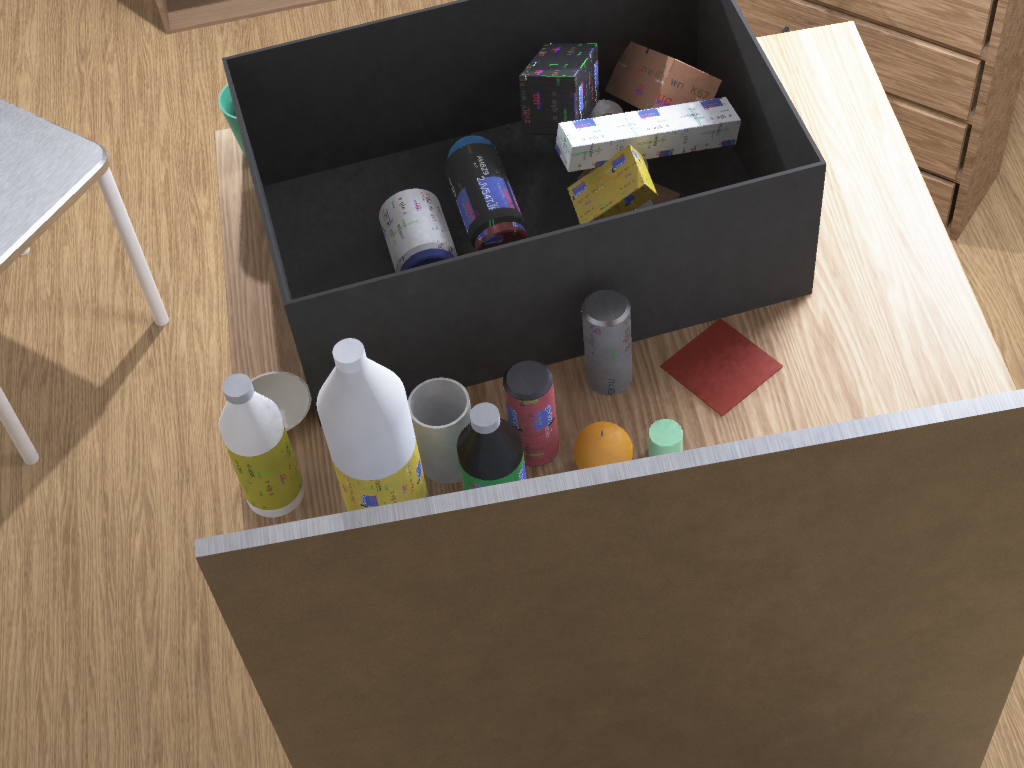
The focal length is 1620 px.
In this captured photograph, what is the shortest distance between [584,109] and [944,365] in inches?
20.54

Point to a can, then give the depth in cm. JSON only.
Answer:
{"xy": [532, 410], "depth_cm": 171.2}

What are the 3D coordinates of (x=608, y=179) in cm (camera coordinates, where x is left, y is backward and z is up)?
(-11.1, -186.2, 23.5)

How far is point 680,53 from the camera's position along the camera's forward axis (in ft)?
6.915

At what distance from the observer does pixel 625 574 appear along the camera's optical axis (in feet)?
5.477

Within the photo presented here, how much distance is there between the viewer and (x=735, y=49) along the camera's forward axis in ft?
6.375

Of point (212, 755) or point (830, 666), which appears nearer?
point (830, 666)

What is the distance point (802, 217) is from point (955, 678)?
632mm

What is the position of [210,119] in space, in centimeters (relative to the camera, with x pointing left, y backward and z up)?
(66.0, -353.8, 57.9)

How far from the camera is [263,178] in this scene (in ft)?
6.820

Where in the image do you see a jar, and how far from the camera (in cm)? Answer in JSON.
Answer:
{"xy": [484, 196], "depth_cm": 191.4}

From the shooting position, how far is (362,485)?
1.631 m

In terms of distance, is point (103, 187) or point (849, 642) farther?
point (103, 187)

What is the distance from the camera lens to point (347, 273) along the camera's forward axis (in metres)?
1.989

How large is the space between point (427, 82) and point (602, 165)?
289 millimetres

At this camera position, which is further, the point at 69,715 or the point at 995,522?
the point at 69,715

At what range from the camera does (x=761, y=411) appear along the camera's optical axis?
5.979ft

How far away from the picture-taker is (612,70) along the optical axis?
209.8cm

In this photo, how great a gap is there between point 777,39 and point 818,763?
0.972 m
